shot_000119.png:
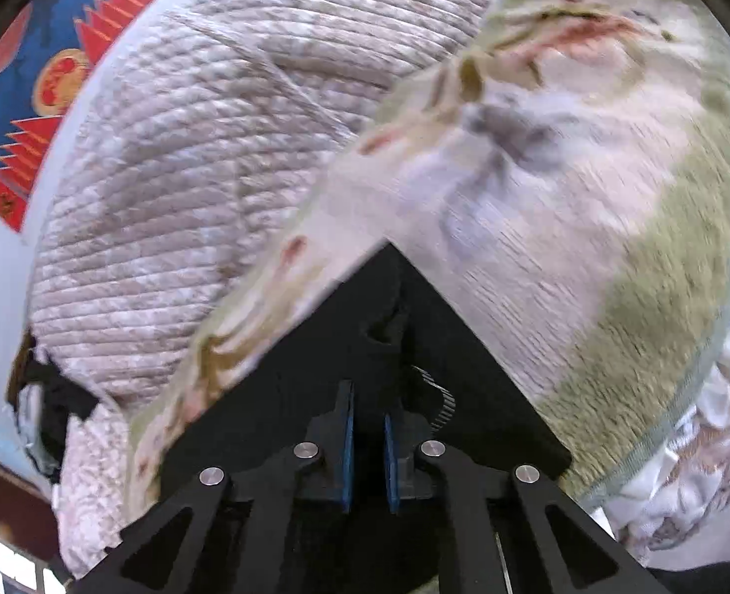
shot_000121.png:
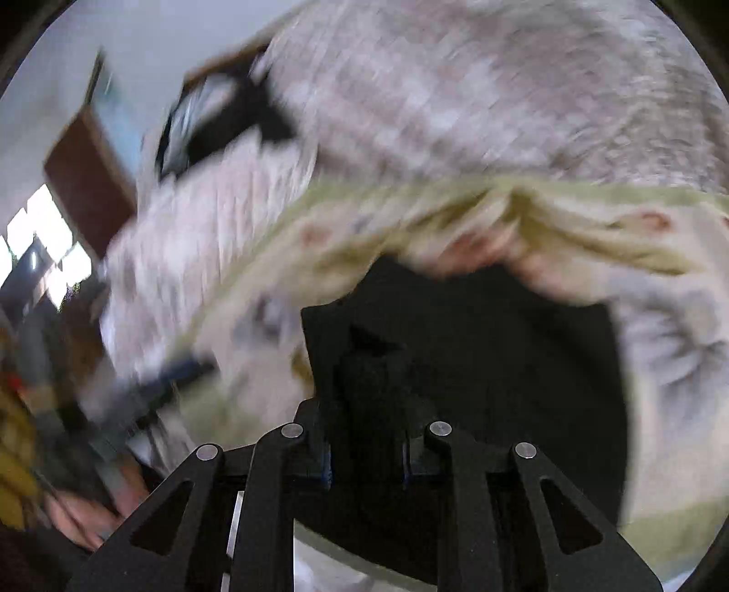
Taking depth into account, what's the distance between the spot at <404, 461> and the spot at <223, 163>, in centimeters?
approx. 54.3 cm
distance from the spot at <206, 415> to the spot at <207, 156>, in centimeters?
approx. 52.9 cm
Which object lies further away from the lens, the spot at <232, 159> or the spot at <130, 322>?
the spot at <232, 159>
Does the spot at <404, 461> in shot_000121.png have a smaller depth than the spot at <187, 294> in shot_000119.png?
yes
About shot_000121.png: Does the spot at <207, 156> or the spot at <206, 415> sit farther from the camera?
the spot at <207, 156>
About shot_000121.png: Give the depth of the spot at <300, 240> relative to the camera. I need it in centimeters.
approx. 40.7 cm
